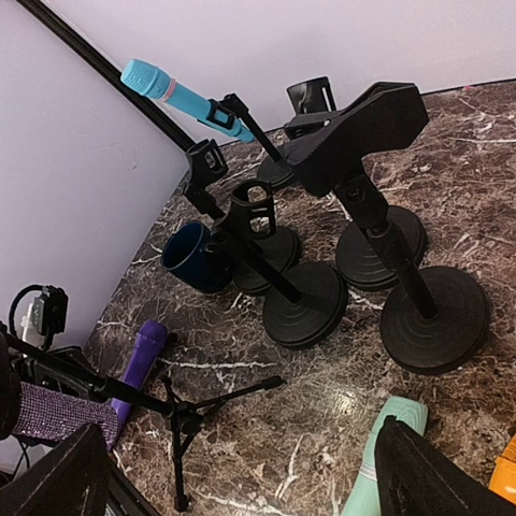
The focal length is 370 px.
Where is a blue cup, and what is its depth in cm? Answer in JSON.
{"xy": [188, 258], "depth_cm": 50.9}
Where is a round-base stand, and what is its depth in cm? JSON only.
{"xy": [427, 346], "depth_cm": 29.3}
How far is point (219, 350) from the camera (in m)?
0.491
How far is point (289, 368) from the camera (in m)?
0.400
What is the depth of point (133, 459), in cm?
47.0
